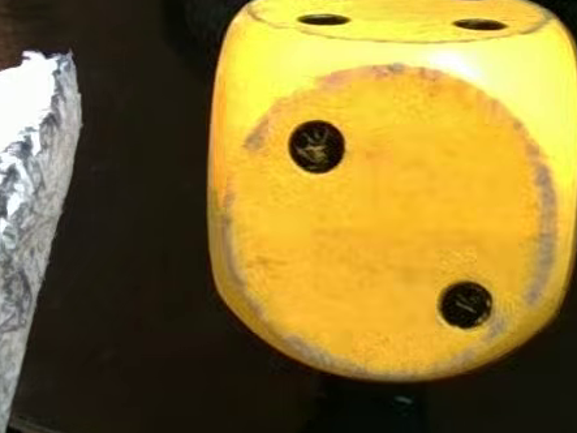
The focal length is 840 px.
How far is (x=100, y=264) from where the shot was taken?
0.618ft

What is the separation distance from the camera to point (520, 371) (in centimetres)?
18.6

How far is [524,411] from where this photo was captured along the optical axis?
0.189 meters

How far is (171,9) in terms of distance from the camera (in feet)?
0.547

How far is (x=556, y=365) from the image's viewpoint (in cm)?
18.4

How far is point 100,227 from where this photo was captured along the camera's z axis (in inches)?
7.29

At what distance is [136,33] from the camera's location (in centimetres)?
16.9

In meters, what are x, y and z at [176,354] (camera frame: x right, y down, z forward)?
(-0.025, 0.031, 0.194)

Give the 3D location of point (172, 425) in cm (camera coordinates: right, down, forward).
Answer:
(-2.7, 4.8, 20.0)

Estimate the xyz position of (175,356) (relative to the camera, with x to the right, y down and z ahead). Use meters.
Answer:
(-0.026, 0.031, 0.194)

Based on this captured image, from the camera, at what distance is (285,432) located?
19.8 cm

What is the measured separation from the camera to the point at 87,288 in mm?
191
